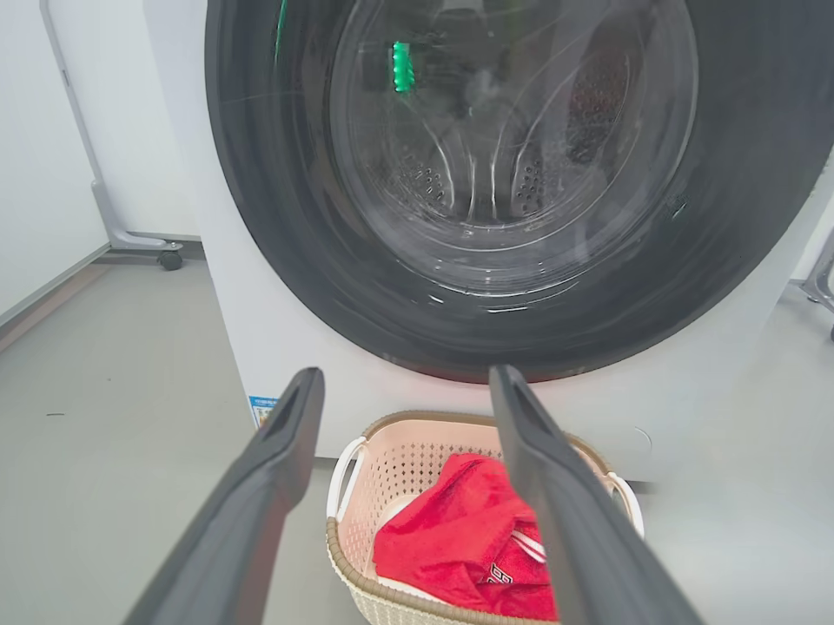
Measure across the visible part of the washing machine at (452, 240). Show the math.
True span ≈ 57.7 cm
Edges: (202, 240), (806, 240)
Span in pixels = 806 − 202 = 604 px
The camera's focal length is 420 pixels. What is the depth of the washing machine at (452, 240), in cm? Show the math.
Depth = focal length × true span / span in pixels = 420 × 57.7 / 604 = 40.1 cm
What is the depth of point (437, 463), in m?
0.508
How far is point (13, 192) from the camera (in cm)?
76.6
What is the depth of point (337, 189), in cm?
39.6
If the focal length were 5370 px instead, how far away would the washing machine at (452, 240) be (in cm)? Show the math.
Depth = focal length × true span / span in pixels = 5370 × 57.7 / 604 = 513.0 cm
